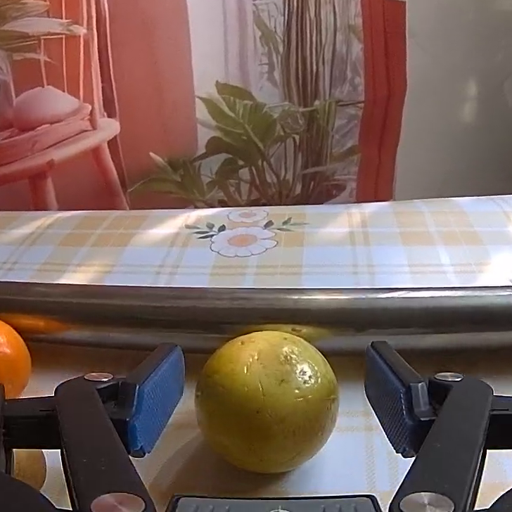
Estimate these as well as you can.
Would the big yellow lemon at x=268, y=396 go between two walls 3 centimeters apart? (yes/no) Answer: no
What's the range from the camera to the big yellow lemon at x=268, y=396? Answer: 5.9 inches
